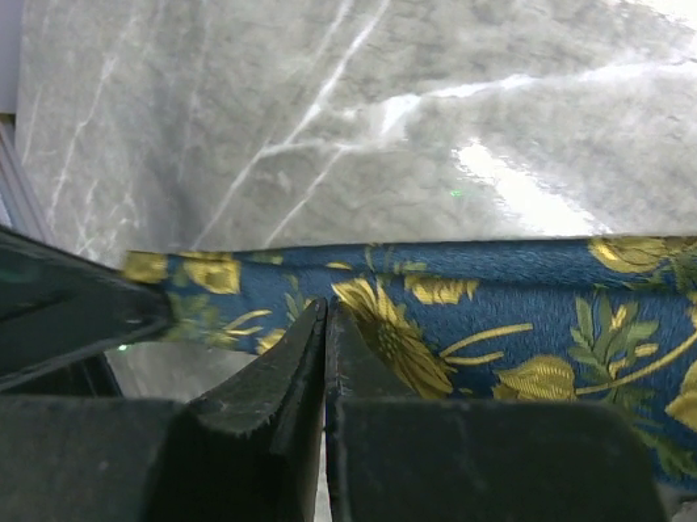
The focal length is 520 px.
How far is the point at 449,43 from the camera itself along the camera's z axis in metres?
0.131

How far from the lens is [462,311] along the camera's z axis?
0.374 ft

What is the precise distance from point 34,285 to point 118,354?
166 millimetres

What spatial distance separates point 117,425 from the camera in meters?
0.034

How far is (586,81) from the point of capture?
10.8 centimetres

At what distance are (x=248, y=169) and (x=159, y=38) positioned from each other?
0.320 ft

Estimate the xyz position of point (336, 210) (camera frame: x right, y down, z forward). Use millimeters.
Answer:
(-4, -17, 169)

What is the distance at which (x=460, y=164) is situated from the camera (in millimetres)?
133

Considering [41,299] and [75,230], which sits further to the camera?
[75,230]

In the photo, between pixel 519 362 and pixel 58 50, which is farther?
pixel 58 50

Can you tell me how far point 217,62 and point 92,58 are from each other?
0.150 m

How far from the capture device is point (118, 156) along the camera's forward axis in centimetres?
29.7

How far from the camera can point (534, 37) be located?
115 mm

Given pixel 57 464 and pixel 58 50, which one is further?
pixel 58 50

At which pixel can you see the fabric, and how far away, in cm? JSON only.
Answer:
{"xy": [369, 308], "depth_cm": 13.9}

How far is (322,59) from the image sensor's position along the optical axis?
0.542 feet

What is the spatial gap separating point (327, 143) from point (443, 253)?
0.200 feet

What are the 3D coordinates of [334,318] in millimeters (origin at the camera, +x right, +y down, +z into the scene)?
(-4, 14, 130)
